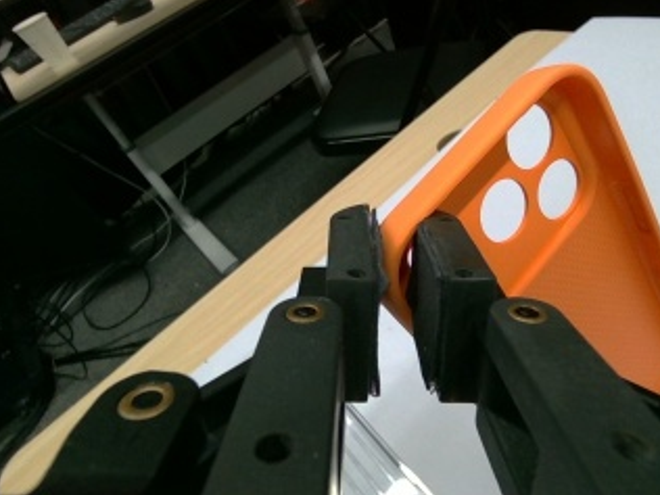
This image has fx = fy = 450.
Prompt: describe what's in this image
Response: A black two-jaw gripper is at the edge of an orange phone case over a white-topped table, with a dark chair, another table and loose cables in the background.

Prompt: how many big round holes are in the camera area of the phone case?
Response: There are three big round holes.

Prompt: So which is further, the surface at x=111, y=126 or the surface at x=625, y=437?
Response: the surface at x=111, y=126

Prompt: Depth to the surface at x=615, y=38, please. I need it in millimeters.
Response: approx. 488 mm

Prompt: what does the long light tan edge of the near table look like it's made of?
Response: It looks like wood or a wood-look laminate.

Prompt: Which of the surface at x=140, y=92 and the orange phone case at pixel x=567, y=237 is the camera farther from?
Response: the surface at x=140, y=92

